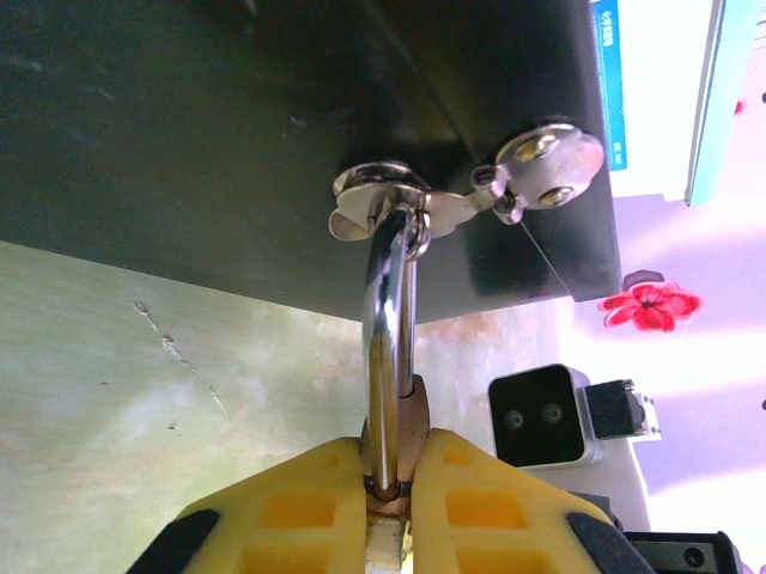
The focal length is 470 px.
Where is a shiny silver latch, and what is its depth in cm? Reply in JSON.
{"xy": [546, 166], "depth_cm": 6.7}
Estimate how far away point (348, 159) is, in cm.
6.8
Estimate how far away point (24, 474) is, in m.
0.087
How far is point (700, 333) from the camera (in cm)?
59.7
